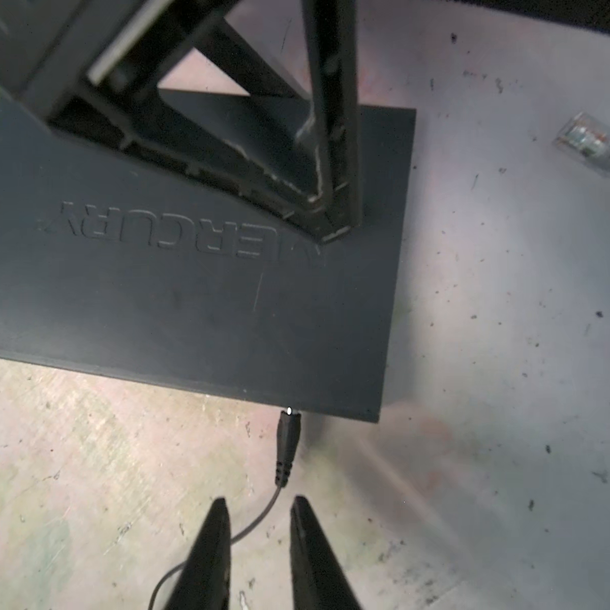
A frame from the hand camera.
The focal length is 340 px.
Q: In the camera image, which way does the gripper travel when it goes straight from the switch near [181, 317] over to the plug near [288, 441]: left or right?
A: Right
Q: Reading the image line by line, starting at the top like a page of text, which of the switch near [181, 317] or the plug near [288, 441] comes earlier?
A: The switch
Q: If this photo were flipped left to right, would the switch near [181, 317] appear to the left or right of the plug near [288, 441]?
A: Right
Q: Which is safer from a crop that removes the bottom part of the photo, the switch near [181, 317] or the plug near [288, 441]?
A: The switch
